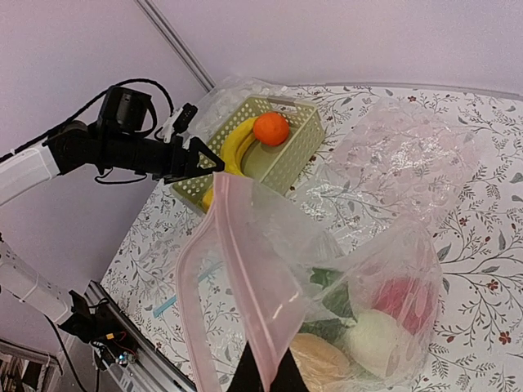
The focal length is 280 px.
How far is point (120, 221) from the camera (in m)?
0.742
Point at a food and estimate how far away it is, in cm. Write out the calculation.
Location: (271, 126)
Endpoints: (259, 141), (283, 117)
Apparent size = √((283 - 259)² + (141 - 117)²) = 34 px
True size ≈ 7.0 cm
Distance = focal length × true size / apparent size = 280 × 7.0 / 34 = 57.6 cm
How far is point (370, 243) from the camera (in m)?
0.389
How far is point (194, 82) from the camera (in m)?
0.860
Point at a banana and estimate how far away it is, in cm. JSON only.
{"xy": [240, 139], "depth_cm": 59.1}
